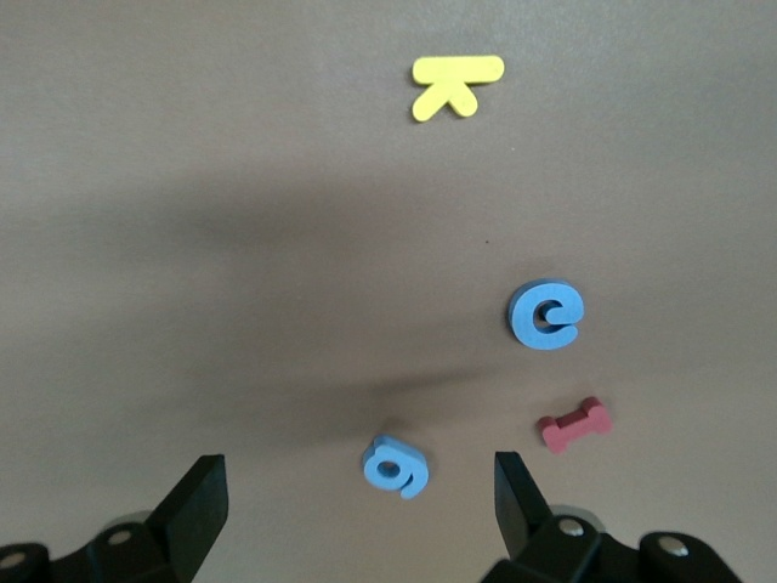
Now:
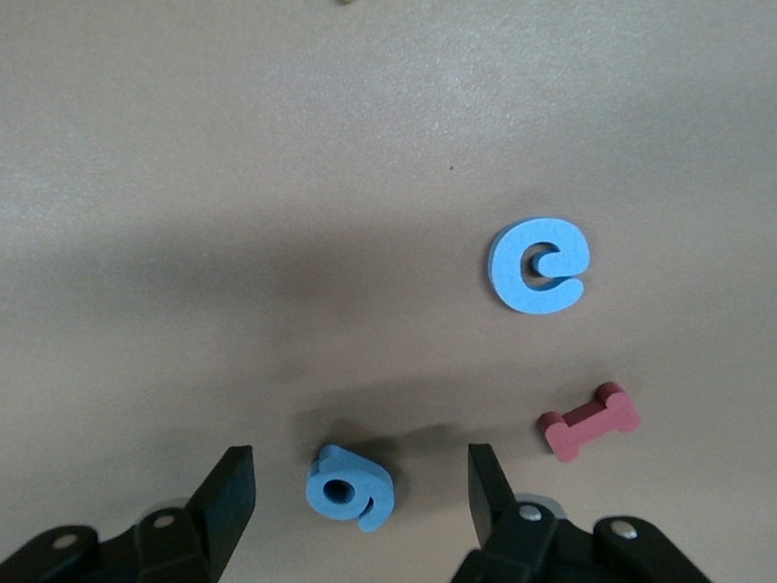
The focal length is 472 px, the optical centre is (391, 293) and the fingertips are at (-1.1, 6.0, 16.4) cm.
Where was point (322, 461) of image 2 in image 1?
[377, 448]
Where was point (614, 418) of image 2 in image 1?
[593, 424]
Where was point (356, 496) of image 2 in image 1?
[400, 473]
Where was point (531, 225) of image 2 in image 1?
[543, 287]
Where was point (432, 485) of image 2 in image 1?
[456, 463]
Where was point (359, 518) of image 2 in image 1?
[402, 488]
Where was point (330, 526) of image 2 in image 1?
[377, 492]
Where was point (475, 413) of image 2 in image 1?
[490, 413]
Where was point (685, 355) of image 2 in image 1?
[648, 380]
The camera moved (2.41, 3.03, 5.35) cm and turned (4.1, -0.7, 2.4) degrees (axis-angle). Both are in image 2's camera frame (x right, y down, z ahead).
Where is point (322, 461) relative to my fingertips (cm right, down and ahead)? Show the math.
In image 1: (377, 448)
Lens distortion: small
Corrected for the turn = (377, 448) rotated by (-4.1, 0.7, -2.4) degrees = (390, 487)
Shift in x = 390 - 322 = 68 px
Pixels from centre = 390 - 391 = -1 px
Depth = (focal length * move right - pixels from centre * move ahead) / shift = (472 * 2.41 - (-1) * 5.35) / 68 = (1137.52 - (-5.35)) / 68 = 1142.87 / 68 = 16.8 cm
Right of the camera = (x - centre x) * depth / focal length = (322 - 391) * 16.8 / 472 = -2.5 cm
Down from the camera = (y - centre y) * depth / focal length = (461 - 293) * 16.8 / 472 = 6.0 cm
From the fingertips = (right, down, depth) - fingertips = (-2.5, 6.0, 16.8) - (-1.1, 6.0, 16.4) = (-1.4, 0.0, 0.4) cm
Between the fingers? maybe
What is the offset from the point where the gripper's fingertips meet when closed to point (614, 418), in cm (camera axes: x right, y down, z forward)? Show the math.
In image 1: (593, 424)
Lens distortion: small
Corrected for the turn = (593, 424) rotated by (-4.1, 0.7, -2.4) degrees = (611, 453)
Shift in y = 453 - 418 = 35 px
Pixels from centre = 453 - 293 = 160 px
Depth = (focal length * move down - pixels from centre * move ahead) / shift = (472 * 3.03 - 160 * 5.35) / 35 = (1430.16 - 856) / 35 = 574.16 / 35 = 16.4 cm
Right of the camera: about 7.9 cm
Down from the camera: about 4.4 cm
From the fingertips = (right, down, depth) - fingertips = (7.9, 4.4, 16.4) - (-1.1, 6.0, 16.4) = (9.0, -1.6, 0.0) cm
Between the fingers? no
